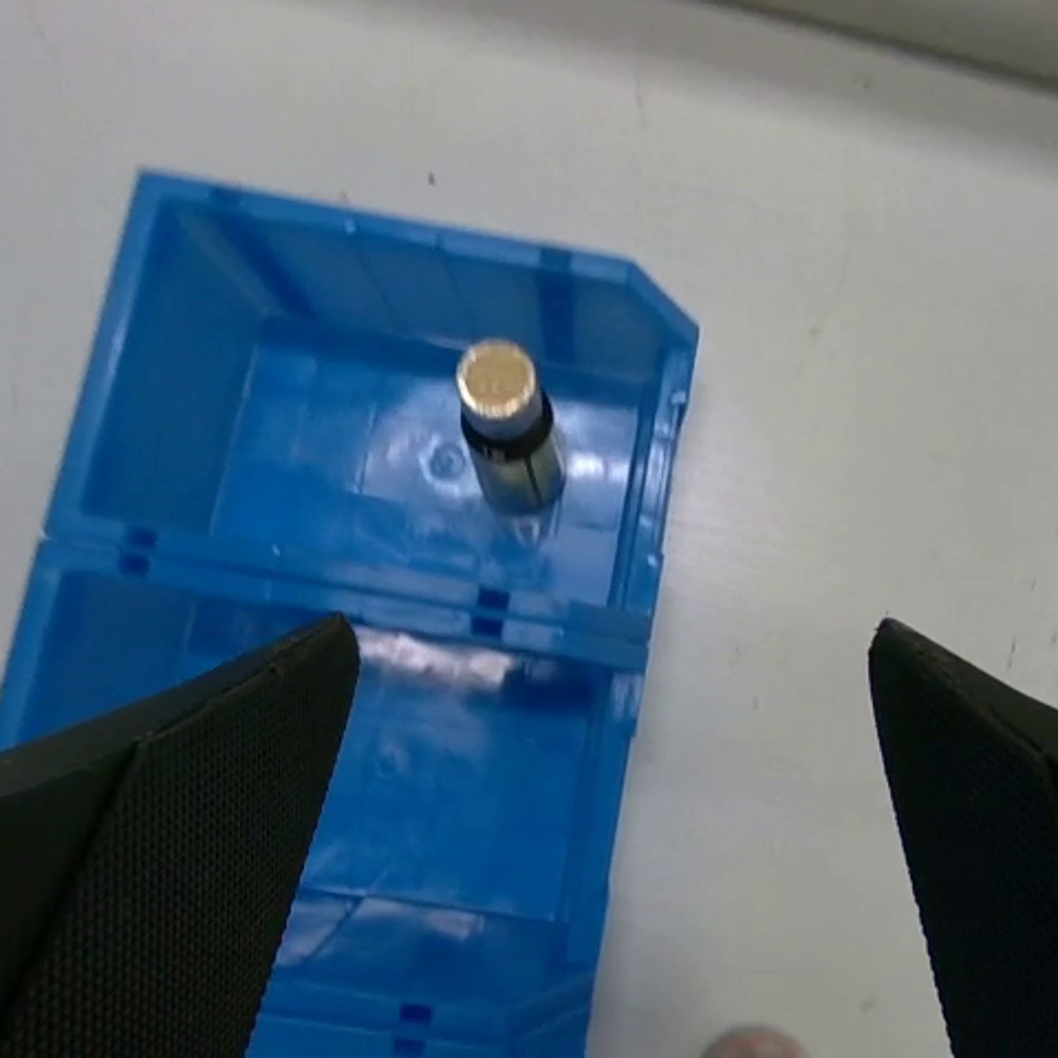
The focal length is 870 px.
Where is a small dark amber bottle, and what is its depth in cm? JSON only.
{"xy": [503, 419], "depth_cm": 30.2}
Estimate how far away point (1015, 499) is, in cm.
46.9
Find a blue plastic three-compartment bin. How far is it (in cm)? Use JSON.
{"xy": [316, 452], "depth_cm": 44.2}
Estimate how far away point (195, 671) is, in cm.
42.1
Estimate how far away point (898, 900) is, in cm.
43.3
